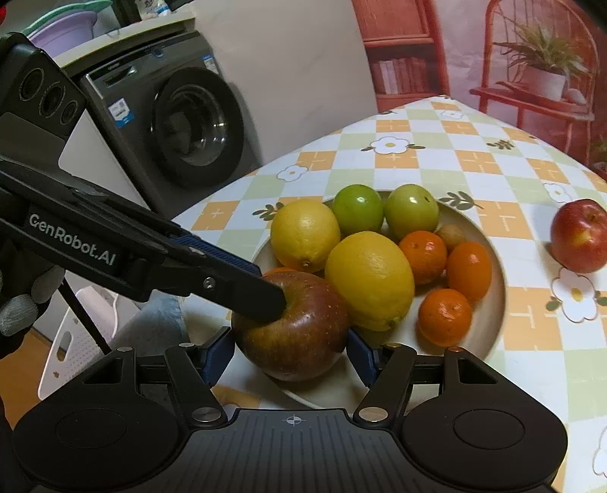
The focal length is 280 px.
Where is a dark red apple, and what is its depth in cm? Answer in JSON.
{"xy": [296, 348], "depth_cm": 12.0}
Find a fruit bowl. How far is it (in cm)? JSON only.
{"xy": [340, 387], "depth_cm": 16.5}
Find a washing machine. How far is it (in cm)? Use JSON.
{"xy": [163, 107], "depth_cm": 74.4}
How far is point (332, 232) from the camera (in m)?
0.208
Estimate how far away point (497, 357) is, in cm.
14.6
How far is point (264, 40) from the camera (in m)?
0.845
